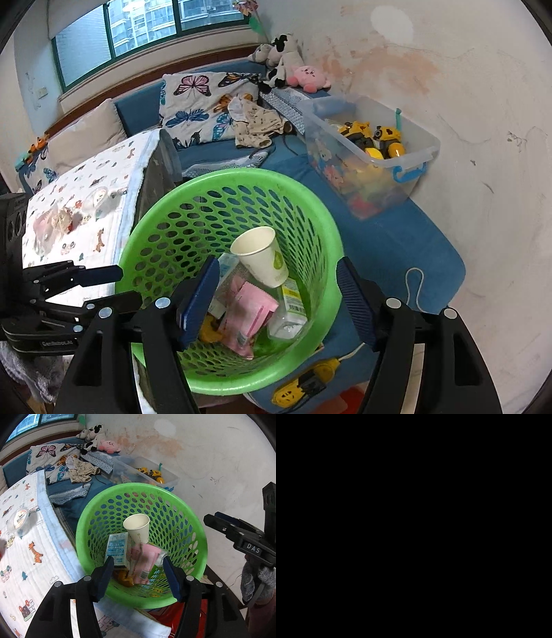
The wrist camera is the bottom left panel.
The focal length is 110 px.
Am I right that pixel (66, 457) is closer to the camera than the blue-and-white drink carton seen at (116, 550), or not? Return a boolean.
false
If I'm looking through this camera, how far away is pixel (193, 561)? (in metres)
0.207 metres
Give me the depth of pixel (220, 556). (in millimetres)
756 millimetres
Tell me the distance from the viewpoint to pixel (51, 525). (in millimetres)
160 millimetres
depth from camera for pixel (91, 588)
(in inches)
2.6 inches
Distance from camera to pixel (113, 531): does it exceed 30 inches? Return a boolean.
false
